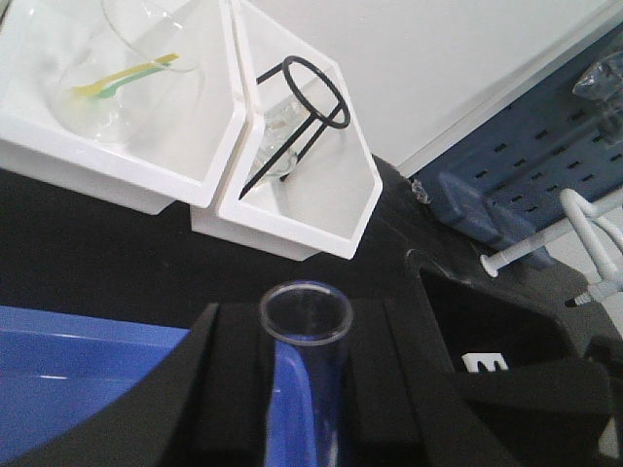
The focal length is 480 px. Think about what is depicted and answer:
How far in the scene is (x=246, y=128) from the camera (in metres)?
0.36

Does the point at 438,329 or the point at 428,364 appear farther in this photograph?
the point at 438,329

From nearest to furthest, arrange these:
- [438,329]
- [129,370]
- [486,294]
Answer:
1. [129,370]
2. [438,329]
3. [486,294]

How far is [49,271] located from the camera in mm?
304

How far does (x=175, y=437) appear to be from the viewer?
0.07 m

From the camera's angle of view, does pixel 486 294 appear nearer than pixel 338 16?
No

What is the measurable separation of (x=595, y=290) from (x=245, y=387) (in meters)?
0.66

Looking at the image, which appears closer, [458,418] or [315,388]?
[458,418]

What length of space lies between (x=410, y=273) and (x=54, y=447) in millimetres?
612

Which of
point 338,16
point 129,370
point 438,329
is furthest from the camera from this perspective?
point 438,329

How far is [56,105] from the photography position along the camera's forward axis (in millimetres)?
364

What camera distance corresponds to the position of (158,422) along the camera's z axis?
68 mm

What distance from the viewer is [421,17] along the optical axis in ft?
1.95

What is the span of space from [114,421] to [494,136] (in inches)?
30.89

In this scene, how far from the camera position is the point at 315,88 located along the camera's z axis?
53.6 centimetres

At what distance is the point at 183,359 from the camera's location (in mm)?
86

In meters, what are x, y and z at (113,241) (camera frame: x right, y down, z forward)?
(-0.130, 0.015, 0.349)

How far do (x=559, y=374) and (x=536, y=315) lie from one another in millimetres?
886

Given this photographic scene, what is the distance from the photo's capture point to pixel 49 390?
10.61 inches

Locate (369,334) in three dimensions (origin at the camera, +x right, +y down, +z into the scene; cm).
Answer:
(1.5, 2.2, 9.3)

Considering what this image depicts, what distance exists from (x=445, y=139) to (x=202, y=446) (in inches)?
30.12

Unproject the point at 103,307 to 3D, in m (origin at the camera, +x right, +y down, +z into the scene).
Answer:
(-0.123, 0.056, 0.316)

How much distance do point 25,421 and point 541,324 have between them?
0.92 metres
